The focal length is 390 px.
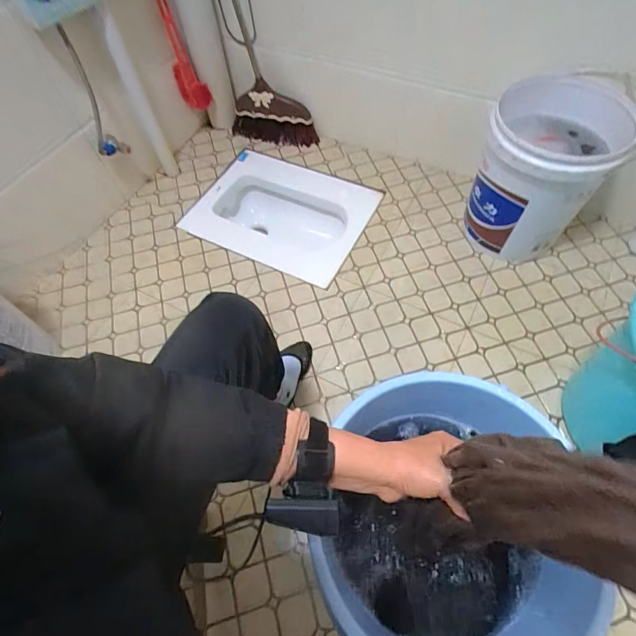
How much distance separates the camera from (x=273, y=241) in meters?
1.32

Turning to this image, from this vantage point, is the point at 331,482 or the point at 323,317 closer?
the point at 331,482

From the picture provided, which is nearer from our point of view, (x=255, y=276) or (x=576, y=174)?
(x=576, y=174)

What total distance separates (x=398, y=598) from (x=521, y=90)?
1079 mm

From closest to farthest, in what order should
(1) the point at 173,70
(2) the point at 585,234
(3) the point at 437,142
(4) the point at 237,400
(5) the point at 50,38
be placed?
(4) the point at 237,400 → (5) the point at 50,38 → (2) the point at 585,234 → (1) the point at 173,70 → (3) the point at 437,142

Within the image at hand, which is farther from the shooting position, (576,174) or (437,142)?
(437,142)

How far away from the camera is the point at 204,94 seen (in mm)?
1438

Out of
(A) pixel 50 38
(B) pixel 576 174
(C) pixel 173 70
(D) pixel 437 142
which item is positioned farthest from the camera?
(D) pixel 437 142

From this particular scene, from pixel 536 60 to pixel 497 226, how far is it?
1.771ft

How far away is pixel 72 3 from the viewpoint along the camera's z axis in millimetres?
809

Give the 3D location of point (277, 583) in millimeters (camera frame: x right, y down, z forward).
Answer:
(-80, 526, 766)

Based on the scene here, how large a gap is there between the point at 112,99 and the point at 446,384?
1.32m

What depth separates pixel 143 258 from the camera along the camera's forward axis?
1.19 m

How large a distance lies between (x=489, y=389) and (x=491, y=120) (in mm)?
693

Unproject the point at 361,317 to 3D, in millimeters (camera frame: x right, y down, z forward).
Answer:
(120, -3, 1073)

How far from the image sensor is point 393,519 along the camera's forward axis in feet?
2.00

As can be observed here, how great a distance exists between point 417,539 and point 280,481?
35.5 cm

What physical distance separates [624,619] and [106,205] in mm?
1687

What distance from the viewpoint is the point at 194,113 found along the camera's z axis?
141.5cm

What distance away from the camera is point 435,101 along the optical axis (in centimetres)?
129.5

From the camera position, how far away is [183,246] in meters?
1.21

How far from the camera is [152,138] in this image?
51.53 inches

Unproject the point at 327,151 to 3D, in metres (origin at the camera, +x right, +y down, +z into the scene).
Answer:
(0.038, -0.636, 1.473)
